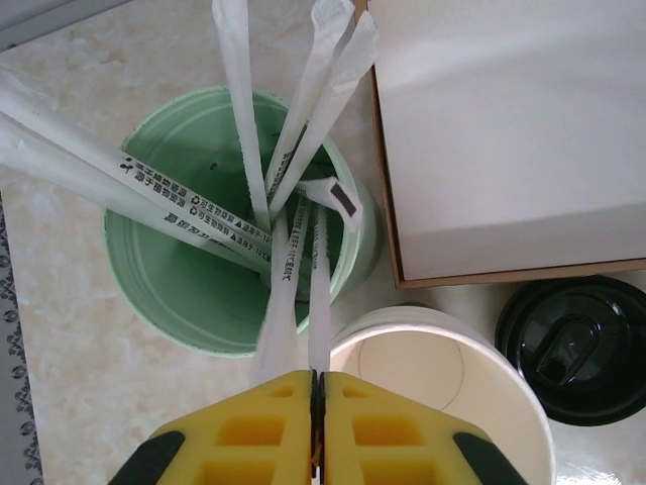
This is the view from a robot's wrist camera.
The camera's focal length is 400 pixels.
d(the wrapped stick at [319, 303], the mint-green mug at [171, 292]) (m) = 0.094
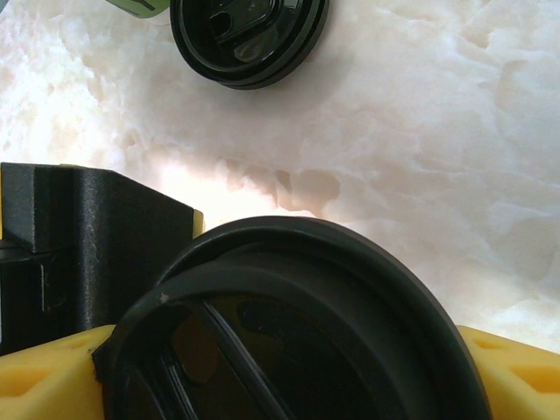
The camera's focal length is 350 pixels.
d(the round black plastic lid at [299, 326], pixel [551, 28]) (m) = 0.173
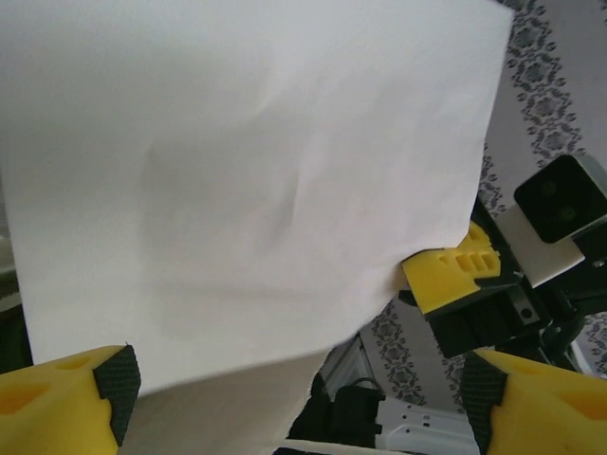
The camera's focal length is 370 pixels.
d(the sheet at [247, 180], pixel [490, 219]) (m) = 0.174
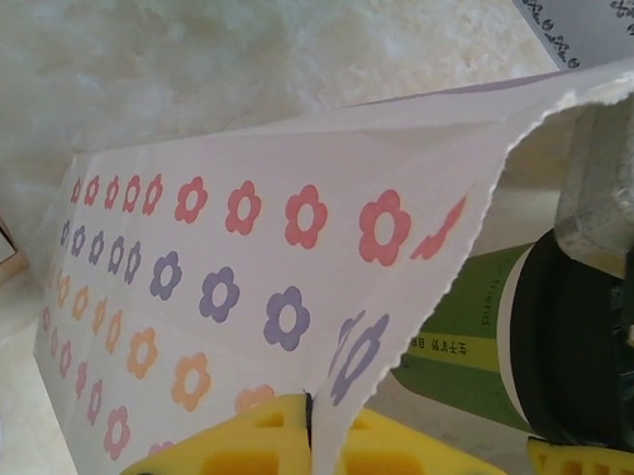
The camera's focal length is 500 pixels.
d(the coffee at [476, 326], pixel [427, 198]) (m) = 0.111
